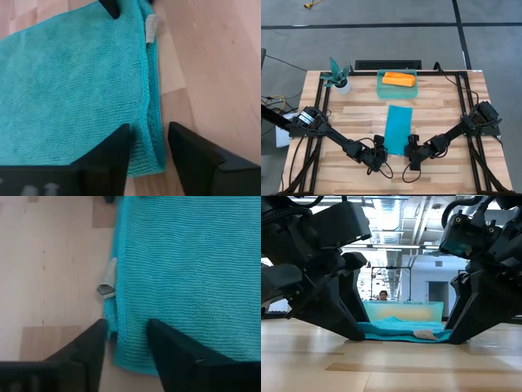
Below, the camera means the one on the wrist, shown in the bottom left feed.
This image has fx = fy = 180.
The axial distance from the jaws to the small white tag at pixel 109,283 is 0.014 meters.
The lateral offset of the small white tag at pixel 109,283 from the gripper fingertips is 0.011 meters left.
